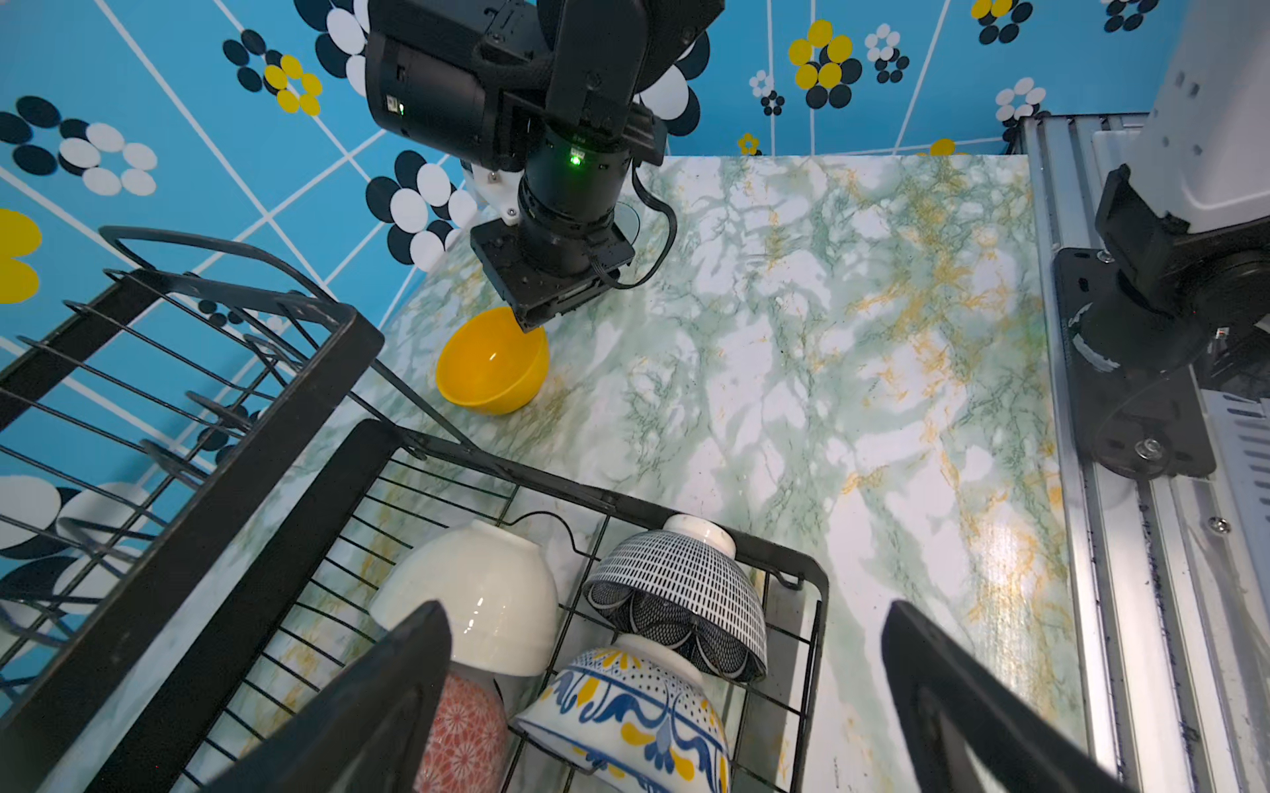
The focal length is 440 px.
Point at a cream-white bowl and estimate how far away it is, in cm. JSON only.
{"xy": [478, 568], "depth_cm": 25.9}
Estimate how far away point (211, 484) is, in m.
0.146
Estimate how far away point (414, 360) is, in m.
0.534
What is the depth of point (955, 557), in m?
0.303
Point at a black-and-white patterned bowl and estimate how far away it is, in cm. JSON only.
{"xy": [672, 590], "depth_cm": 22.1}
